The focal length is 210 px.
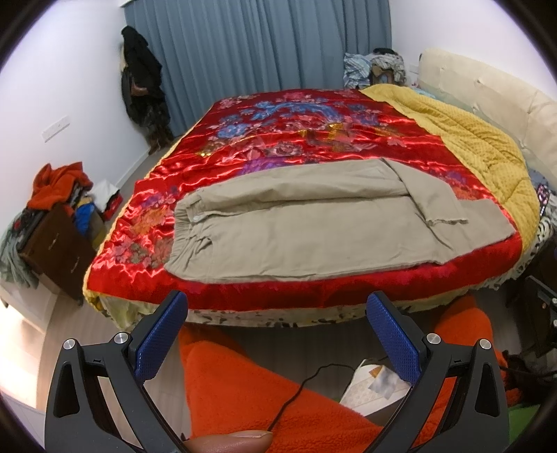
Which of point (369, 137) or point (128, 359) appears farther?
point (369, 137)

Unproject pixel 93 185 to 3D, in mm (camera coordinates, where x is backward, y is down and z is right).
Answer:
(-1659, -496, -1975)

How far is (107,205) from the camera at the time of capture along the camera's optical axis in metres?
1.621

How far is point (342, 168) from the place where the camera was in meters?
0.622

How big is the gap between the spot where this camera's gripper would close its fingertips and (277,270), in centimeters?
26.6

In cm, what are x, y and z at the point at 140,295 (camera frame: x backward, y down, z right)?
(-43.8, 15.9, -33.7)

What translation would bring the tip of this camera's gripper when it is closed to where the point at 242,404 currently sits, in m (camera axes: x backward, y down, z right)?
(-0.116, 0.229, -0.051)

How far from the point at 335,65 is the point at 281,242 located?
106.96 inches

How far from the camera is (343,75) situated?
6.867 feet

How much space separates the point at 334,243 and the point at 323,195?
0.148 meters

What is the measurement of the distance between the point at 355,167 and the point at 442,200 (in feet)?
0.951

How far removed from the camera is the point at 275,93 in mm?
1652

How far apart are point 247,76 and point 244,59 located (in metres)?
0.266

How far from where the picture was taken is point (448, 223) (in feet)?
1.371

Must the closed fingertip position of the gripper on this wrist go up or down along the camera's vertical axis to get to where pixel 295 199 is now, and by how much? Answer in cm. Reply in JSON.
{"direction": "up", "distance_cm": 11.3}

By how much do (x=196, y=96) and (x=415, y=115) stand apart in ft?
9.115

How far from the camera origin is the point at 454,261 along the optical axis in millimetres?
359

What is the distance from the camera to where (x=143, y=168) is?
2332 millimetres

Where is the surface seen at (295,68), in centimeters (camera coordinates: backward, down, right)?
(-221.1, -211.4, 25.1)

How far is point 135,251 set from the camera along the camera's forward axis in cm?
50.6

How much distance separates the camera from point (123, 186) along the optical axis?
2116 millimetres

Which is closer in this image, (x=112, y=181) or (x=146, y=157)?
(x=112, y=181)

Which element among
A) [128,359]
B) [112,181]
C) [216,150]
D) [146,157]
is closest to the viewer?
[128,359]

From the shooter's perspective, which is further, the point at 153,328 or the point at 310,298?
the point at 310,298

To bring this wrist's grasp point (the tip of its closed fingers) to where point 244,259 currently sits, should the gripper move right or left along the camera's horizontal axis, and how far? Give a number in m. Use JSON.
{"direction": "left", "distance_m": 0.061}

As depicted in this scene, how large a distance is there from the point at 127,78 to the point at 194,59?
95.3 centimetres

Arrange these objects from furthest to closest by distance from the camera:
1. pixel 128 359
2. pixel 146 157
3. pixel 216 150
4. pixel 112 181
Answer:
1. pixel 146 157
2. pixel 112 181
3. pixel 216 150
4. pixel 128 359
